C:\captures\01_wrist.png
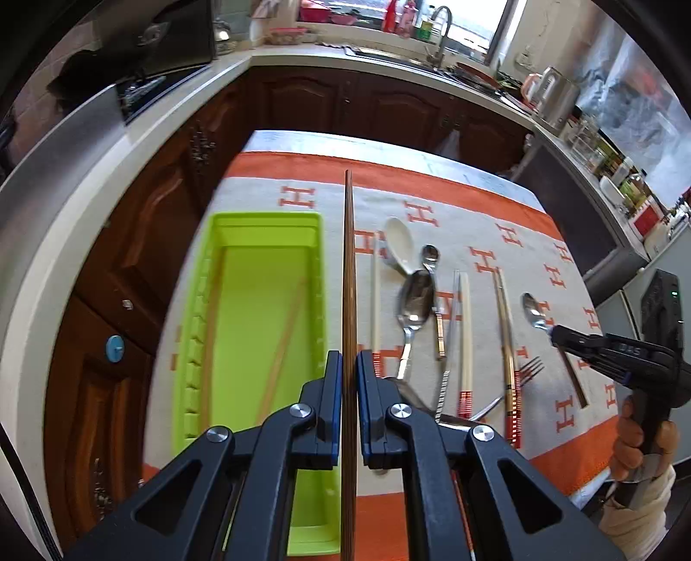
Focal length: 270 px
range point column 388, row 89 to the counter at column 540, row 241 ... 0.685 meters
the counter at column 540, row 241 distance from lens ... 0.406 meters
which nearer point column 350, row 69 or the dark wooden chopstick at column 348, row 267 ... the dark wooden chopstick at column 348, row 267
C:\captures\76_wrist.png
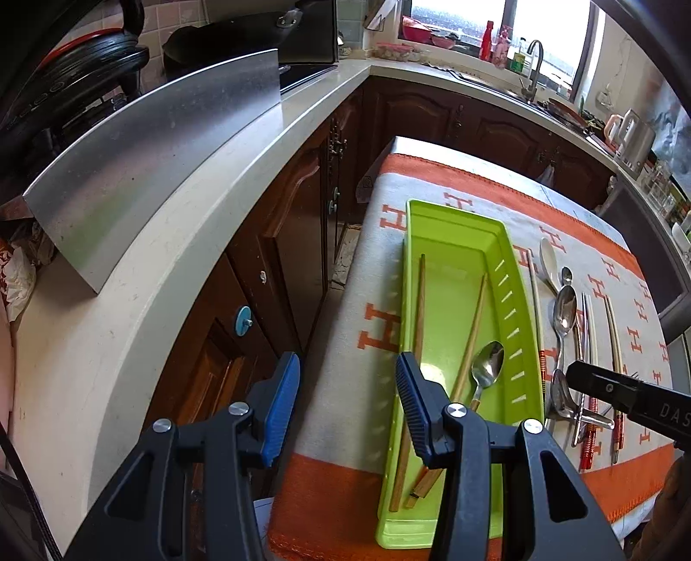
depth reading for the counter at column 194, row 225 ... 0.154 meters
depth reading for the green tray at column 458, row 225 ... 0.272 meters
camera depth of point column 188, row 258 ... 0.149 meters
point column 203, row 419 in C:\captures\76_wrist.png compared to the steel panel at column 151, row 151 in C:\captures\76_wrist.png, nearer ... the steel panel at column 151, row 151 in C:\captures\76_wrist.png
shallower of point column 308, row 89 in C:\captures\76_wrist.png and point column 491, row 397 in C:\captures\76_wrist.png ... point column 491, row 397 in C:\captures\76_wrist.png
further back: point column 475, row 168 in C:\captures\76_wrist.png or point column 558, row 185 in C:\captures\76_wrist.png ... point column 558, row 185 in C:\captures\76_wrist.png
